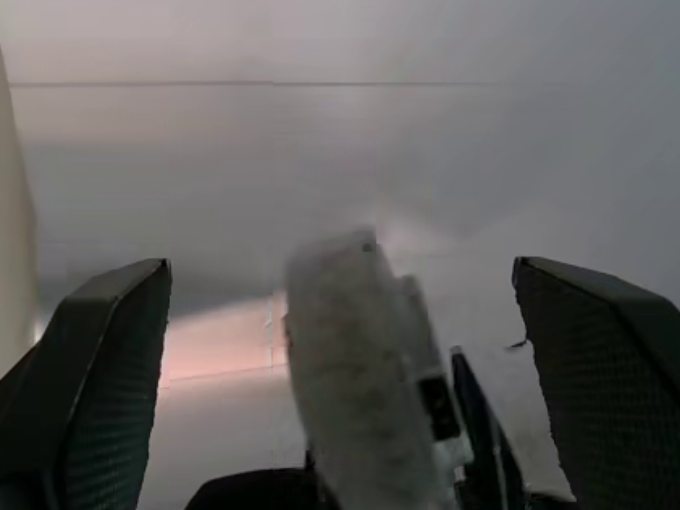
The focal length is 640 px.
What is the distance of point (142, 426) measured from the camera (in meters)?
0.085

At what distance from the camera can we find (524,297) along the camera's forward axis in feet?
0.365

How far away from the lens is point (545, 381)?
0.104m

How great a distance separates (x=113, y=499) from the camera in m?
0.071

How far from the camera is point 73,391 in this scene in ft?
0.211

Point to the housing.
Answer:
(362,381)

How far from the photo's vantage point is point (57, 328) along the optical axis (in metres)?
0.073

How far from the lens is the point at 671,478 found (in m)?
0.071

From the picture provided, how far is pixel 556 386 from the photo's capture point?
0.099 m
